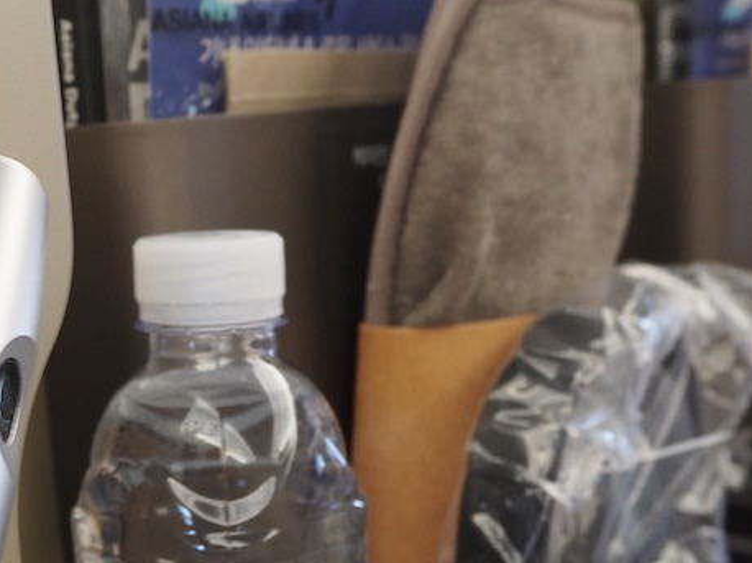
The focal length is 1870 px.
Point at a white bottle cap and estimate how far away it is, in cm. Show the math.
Pixel: (209, 278)
Edge pixels: (137, 281), (283, 276)
Span in the image = sqrt((283 - 137)^2 + (281 - 276)^2) = 146 px
Physical span ≈ 3.1 cm
Distance from the camera = focal length * physical span / span in the image = 1870 * 3.1 / 146 = 39.7 cm
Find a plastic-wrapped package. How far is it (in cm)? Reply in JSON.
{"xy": [601, 491], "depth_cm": 48.3}
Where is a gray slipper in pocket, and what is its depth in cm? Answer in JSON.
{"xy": [481, 238], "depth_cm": 46.5}
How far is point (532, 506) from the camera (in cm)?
45.7
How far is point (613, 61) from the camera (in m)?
0.496
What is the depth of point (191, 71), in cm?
46.2
